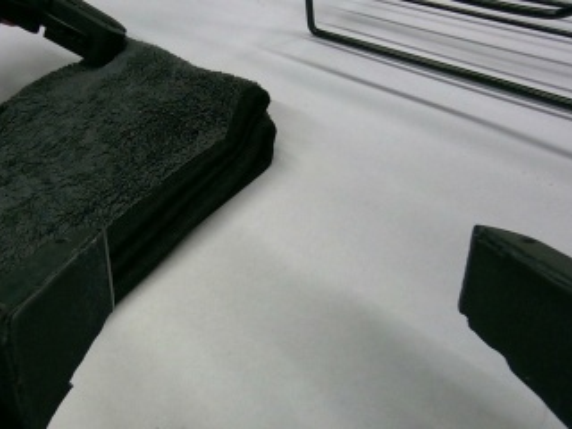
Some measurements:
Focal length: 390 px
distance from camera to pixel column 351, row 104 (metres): 0.203
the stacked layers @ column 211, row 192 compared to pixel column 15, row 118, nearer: stacked layers @ column 211, row 192
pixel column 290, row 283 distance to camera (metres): 0.149
